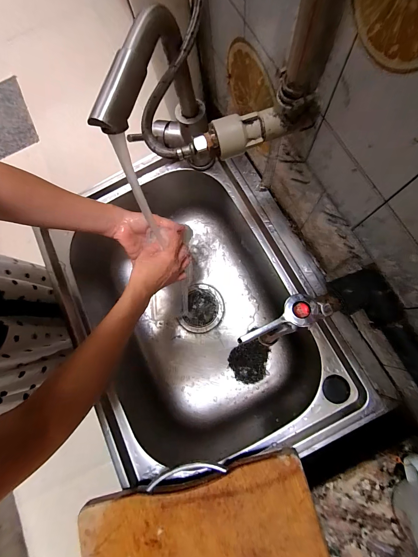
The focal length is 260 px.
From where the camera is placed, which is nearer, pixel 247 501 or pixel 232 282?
pixel 247 501

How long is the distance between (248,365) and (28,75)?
8.008 feet

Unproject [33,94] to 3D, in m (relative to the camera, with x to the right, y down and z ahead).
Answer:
(-1.246, -1.312, 1.823)

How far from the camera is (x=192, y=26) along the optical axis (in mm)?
265

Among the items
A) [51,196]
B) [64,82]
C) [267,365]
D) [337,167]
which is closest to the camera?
[337,167]

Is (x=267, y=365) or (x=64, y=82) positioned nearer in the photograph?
(x=267, y=365)

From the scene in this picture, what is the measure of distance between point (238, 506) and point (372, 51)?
17.93 inches

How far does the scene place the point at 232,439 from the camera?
0.48 m

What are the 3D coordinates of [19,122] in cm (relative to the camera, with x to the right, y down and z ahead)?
(-100.5, -83.1, 137.1)

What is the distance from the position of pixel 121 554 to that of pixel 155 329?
13.29 inches

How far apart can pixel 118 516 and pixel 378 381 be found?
1.255 feet

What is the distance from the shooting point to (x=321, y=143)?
0.24 m

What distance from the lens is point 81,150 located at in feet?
6.27

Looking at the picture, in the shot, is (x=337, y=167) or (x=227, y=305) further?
(x=227, y=305)

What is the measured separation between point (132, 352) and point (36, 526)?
1081 mm

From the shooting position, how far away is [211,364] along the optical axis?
568 mm

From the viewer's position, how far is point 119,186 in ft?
1.56

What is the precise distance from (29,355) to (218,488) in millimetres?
363

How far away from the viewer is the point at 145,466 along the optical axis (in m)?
0.39

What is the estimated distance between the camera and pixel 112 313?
38.8 cm

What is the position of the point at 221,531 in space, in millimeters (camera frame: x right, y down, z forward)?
(15, 304, 326)

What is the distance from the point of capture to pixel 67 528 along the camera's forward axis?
110.7 centimetres

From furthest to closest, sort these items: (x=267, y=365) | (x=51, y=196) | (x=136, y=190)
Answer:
(x=267, y=365) → (x=51, y=196) → (x=136, y=190)
